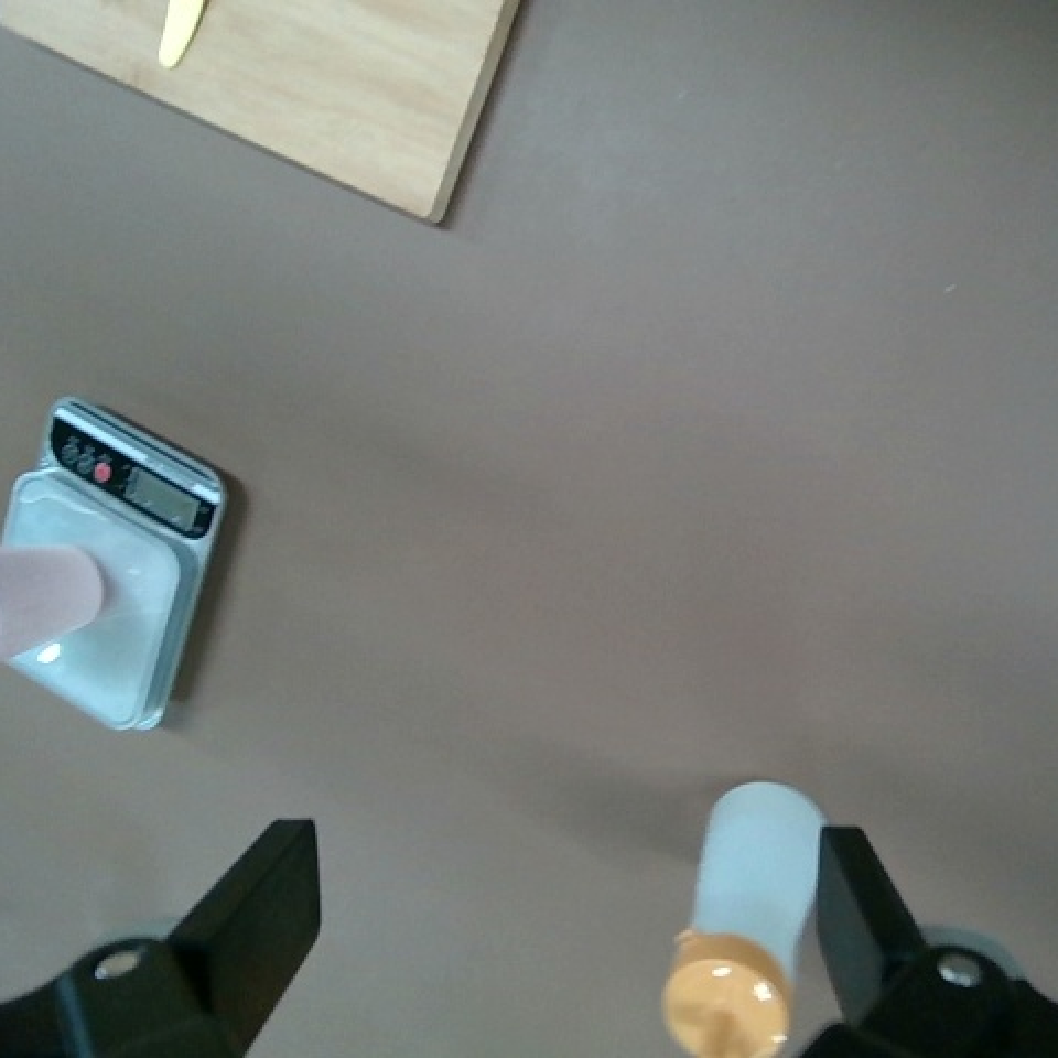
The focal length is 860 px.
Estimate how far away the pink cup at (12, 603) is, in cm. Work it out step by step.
Real size ≈ 6.5 cm
Edges: (12, 547), (12, 655)
Apparent size = 655 − 547 = 108 px
Depth = focal length × real size / apparent size = 860 × 6.5 / 108 = 51.8 cm
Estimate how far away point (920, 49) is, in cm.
41.7
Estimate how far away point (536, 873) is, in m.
0.556
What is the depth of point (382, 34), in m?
0.474
